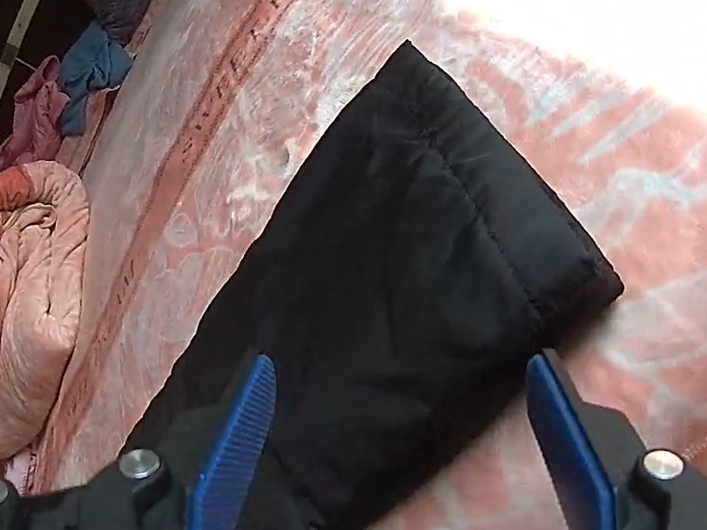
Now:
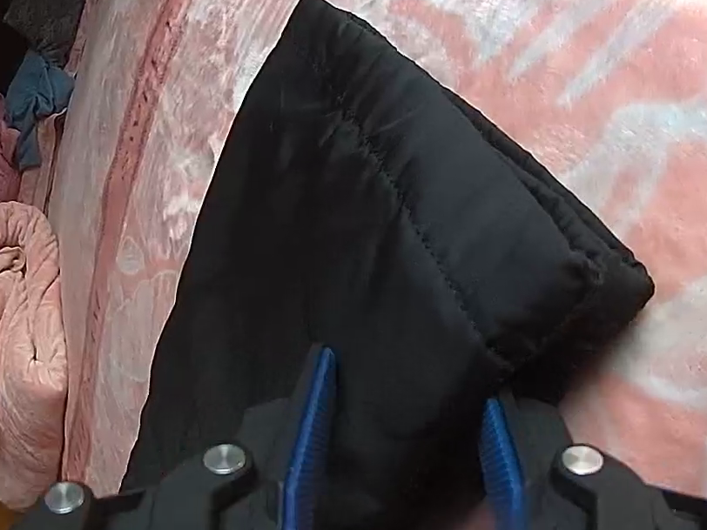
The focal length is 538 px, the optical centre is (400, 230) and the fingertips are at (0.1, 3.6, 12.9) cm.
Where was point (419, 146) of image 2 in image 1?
[492, 177]
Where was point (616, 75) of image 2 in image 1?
[622, 147]
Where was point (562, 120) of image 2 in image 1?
[580, 173]
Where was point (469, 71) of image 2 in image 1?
[521, 128]
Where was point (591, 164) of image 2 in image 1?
[594, 204]
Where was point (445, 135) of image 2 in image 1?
[511, 172]
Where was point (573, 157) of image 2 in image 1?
[583, 199]
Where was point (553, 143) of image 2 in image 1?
[571, 187]
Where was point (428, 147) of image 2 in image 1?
[500, 179]
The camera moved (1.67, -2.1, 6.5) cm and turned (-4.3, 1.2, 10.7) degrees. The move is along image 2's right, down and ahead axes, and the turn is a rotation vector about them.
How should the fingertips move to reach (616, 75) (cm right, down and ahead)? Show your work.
In image 1: (622, 147)
Lens distortion: large, but it has little effect on this depth
Without the rotation = (622, 147) rotated by (4.3, -1.2, -10.7) degrees = (590, 67)
Parallax in x = 590 - 616 = -26 px
Pixels from centre = 590 - 400 = 190 px
Depth = (focal length · move right - pixels from centre · move ahead) / parallax = (538 · 1.67 - 190 · 6.5) / (-26) = (898.46 - 1235) / (-26) = -336.54 / (-26) = 12.9 cm
Right of the camera ≈ 5.7 cm
Down from the camera ≈ -4.1 cm
From the fingertips = (right, down, depth) - fingertips = (5.7, -4.1, 12.9) - (0.1, 3.6, 12.9) = (5.6, -7.7, 0.0) cm
Would closing now pinch that exact spot? no
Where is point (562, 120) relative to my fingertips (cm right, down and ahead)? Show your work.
In image 1: (580, 173)
Lens distortion: small
Without the rotation = (580, 173) rotated by (4.3, -1.2, -10.7) degrees = (552, 101)
Parallax in y = 101 - 120 = -19 px
Pixels from centre = 101 - 230 = -129 px
Depth = (focal length · move down - pixels from centre · move ahead) / parallax = (538 · (-2.1) - (-129) · 6.5) / (-19) = (-1129.8 - (-838.5)) / (-19) = -291.3 / (-19) = 15.3 cm
Right of the camera ≈ 4.9 cm
Down from the camera ≈ -3.3 cm
From the fingertips = (right, down, depth) - fingertips = (4.9, -3.3, 15.3) - (0.1, 3.6, 12.9) = (4.8, -6.9, 2.4) cm
Would closing now pinch that exact spot? no
